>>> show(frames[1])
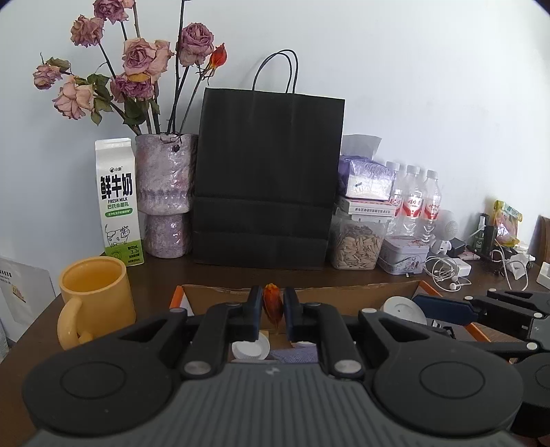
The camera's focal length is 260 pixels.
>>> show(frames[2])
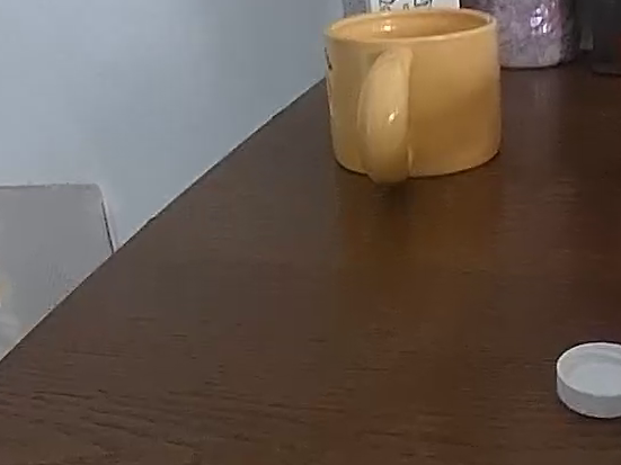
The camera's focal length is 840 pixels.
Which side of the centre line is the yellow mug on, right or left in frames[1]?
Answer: Left
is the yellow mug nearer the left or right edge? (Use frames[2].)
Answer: Right
